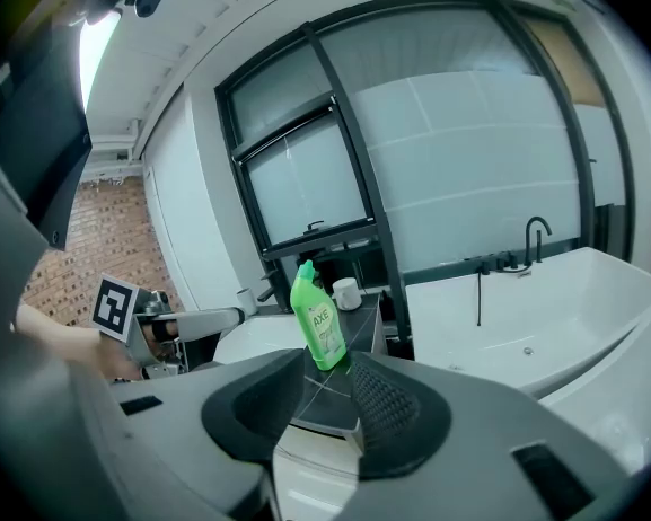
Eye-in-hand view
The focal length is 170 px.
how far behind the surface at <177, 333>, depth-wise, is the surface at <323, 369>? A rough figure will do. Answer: approx. 7 inches
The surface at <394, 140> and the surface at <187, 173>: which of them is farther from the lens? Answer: the surface at <187, 173>
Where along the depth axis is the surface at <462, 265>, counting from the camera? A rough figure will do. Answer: approx. 35 inches
